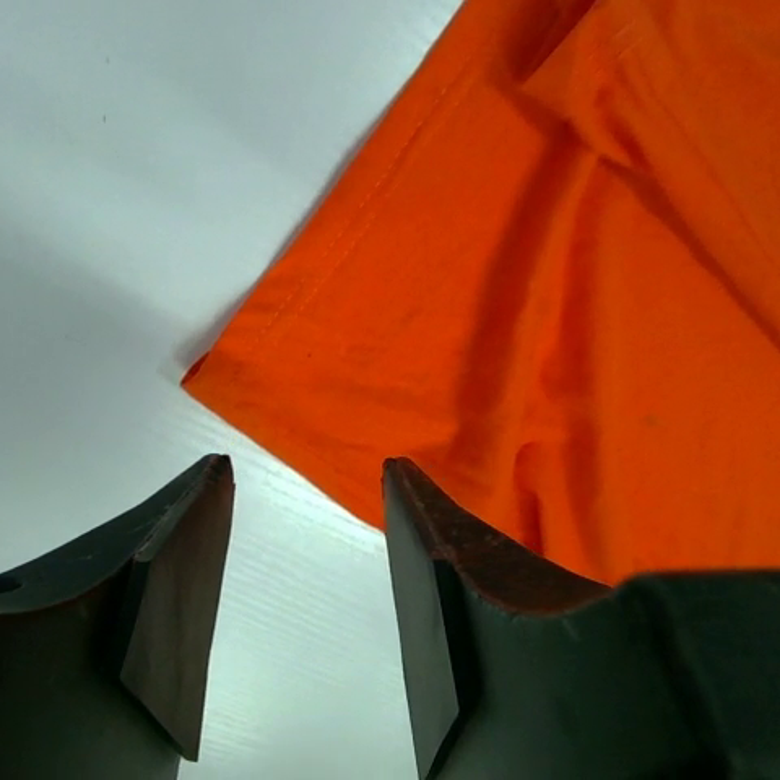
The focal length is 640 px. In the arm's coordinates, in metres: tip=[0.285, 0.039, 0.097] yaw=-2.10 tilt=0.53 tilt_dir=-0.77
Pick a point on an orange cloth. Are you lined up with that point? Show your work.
Orange cloth: pixel (561, 293)
Going straight down, the gripper lands at: (281, 358)
Offset right in the image: about 0.103 m
Offset up in the image: about 0.020 m
Image right, in the arm's axes = (cos(yaw), sin(yaw)) = (cos(-2.10), sin(-2.10)) = (-0.505, -0.863)
Image up, in the arm's axes = (-sin(yaw), cos(yaw)) = (0.863, -0.505)
Move = offset right * image right + offset up * image up = 0.103 * (-0.505, -0.863) + 0.020 * (0.863, -0.505) = (-0.035, -0.099) m
Target = tip + move = (0.285, 0.039) + (-0.035, -0.099) = (0.250, -0.060) m
Length of the move = sqrt((-0.035)^2 + (-0.099)^2) = 0.105 m
Lined up (within 0.02 m)? 0.105 >= 0.02, so no
